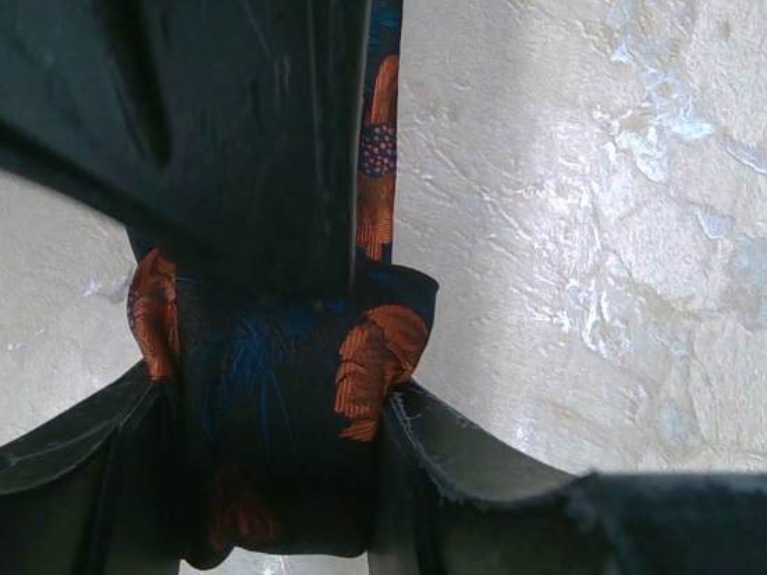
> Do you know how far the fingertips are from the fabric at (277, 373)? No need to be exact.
5 cm
